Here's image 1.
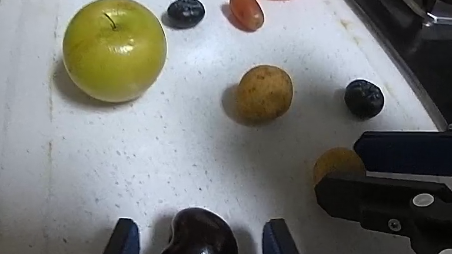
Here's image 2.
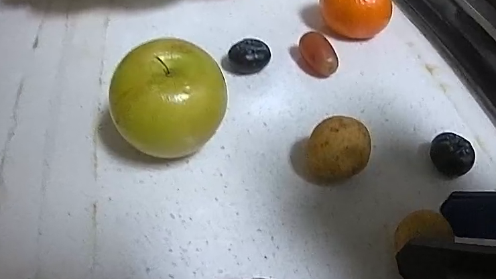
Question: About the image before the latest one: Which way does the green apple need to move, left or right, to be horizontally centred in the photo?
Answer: Right.

